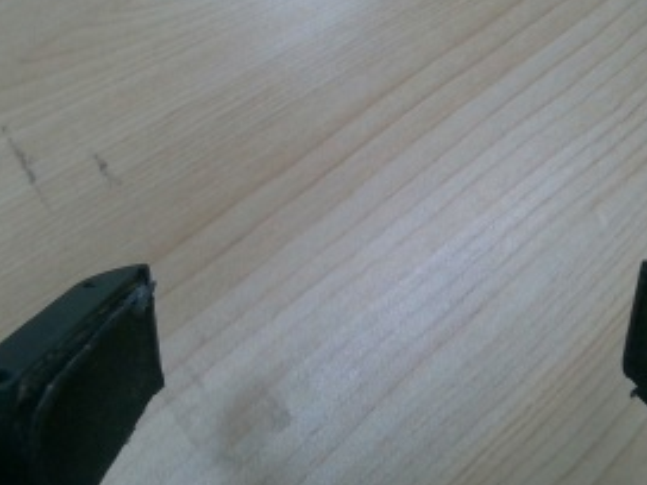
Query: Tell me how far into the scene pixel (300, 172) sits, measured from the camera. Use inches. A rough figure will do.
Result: 7 inches, roughly.
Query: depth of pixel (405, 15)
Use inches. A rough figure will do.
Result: Maybe 8 inches.
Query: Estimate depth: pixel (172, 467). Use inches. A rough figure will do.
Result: Roughly 5 inches.
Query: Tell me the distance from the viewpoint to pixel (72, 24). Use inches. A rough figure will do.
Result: The depth is 8 inches.
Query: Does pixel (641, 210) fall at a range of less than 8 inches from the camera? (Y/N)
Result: Y
